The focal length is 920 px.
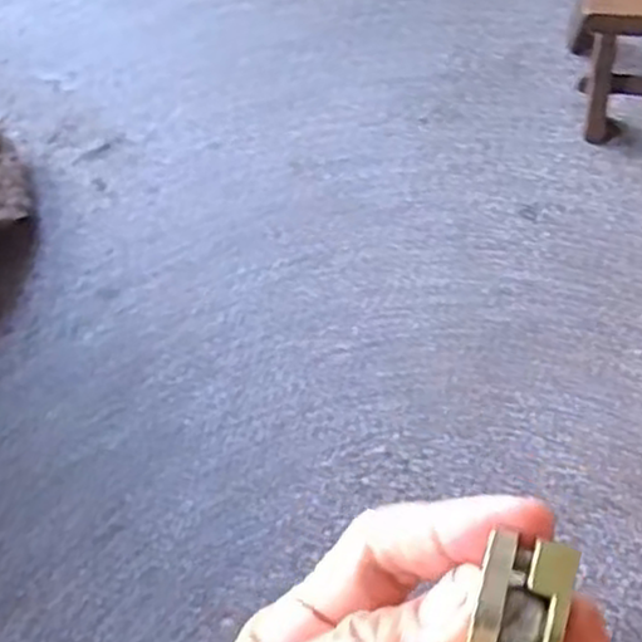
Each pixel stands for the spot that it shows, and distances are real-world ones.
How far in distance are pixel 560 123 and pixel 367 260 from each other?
11.17 inches

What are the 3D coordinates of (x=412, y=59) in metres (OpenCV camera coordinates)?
(0.116, -0.324, 1.132)

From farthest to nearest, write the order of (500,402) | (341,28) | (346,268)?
(341,28)
(346,268)
(500,402)

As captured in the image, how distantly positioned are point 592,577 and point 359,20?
765mm

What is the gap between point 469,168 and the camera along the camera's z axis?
1020 millimetres

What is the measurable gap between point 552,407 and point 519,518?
2.214ft

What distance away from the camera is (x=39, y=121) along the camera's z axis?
1.181 metres

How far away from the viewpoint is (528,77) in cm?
107.7

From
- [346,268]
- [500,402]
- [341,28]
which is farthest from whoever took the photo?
[341,28]

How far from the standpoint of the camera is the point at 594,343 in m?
0.868

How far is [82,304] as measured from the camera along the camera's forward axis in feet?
3.274

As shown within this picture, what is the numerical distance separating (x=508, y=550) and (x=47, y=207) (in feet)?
3.189

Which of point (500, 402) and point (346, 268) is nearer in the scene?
point (500, 402)

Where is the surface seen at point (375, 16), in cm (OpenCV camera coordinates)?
(7.3, -39.3, 118.6)

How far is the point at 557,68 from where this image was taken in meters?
1.076

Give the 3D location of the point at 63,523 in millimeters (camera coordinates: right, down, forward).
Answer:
(-218, 175, 856)

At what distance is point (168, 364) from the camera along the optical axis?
94.3 cm

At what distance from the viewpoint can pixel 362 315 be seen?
937 millimetres

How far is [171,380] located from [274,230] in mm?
199

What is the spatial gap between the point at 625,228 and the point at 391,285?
0.255 m

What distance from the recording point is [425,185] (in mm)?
1020
